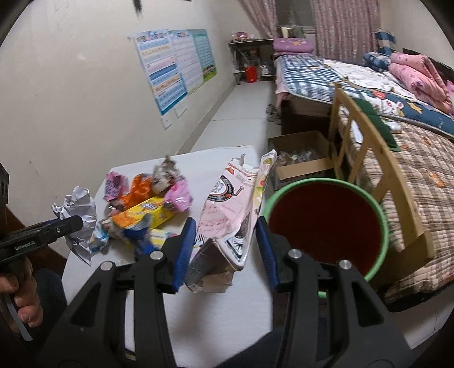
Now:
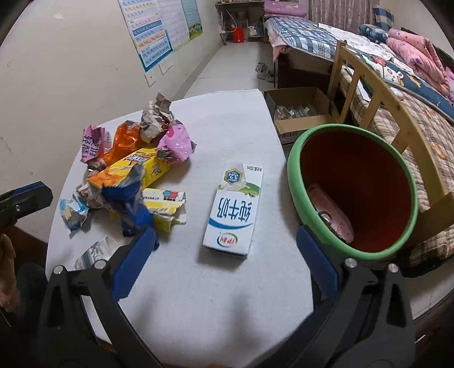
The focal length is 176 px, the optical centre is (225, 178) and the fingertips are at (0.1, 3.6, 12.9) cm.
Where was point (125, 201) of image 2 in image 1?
[138, 239]
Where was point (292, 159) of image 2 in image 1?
[264, 213]
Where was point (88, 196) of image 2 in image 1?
[109, 229]
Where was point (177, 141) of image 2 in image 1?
[178, 196]
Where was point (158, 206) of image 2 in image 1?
[162, 243]
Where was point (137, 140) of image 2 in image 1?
[149, 190]
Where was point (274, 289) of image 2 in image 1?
[242, 312]
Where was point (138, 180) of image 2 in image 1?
[147, 227]
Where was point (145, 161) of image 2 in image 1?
[154, 209]
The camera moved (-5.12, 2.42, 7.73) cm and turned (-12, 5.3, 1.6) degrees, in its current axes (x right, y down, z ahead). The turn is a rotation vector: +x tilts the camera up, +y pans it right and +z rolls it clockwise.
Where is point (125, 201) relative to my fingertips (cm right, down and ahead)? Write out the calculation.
In image 1: (138, 239)
Lens distortion: too large to triangulate
Depth ≈ 13.9 cm
Right of the camera ≈ -9.0 cm
Down from the camera ≈ 2.1 cm
From the fingertips = (right, down, depth) - fingertips = (-9.0, 2.1, 13.9) - (0.1, 3.6, 12.9) = (-9.1, -1.5, 1.0) cm
Between the fingers? no
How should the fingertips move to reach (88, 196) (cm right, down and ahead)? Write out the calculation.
In image 1: (109, 229)
Lens distortion: too large to triangulate
Depth ≈ 21.7 cm
Right of the camera ≈ -22.2 cm
Down from the camera ≈ 2.9 cm
From the fingertips = (right, down, depth) - fingertips = (-22.2, 2.9, 21.7) - (0.1, 3.6, 12.9) = (-22.3, -0.7, 8.8) cm
Between the fingers? no
